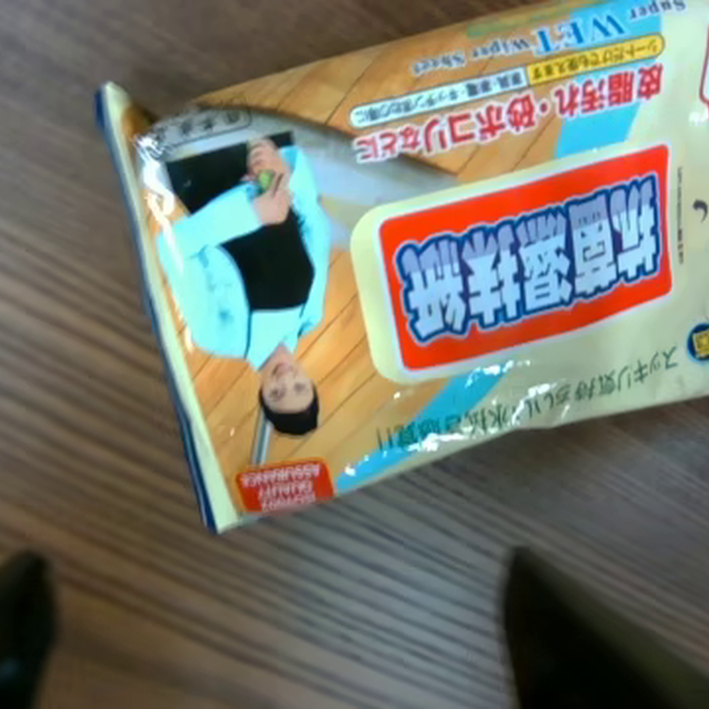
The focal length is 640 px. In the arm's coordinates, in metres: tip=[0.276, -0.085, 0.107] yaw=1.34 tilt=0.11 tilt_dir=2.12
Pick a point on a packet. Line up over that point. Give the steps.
Packet: pixel (528, 219)
Spot straight below the gripper: (251, 364)
Gap right in the image ≈ 0.072 m
Gap up in the image ≈ 0.039 m
Image right, in the arm's axes = (cos(yaw), sin(yaw)) = (cos(1.34), sin(1.34)) = (0.229, 0.973)
Image up, in the arm's axes = (-sin(yaw), cos(yaw)) = (-0.973, 0.229)
Move = gap right × image right + gap up × image up = 0.072 × (0.229, 0.973) + 0.039 × (-0.973, 0.229) = (-0.021, 0.079) m
Goal = tip + move = (0.276, -0.085) + (-0.021, 0.079) = (0.255, -0.006) m
Length of the move = √((-0.021)² + 0.079²) = 0.082 m
Already lined up (within 0.02 m)? 0.082 ≥ 0.02, so no
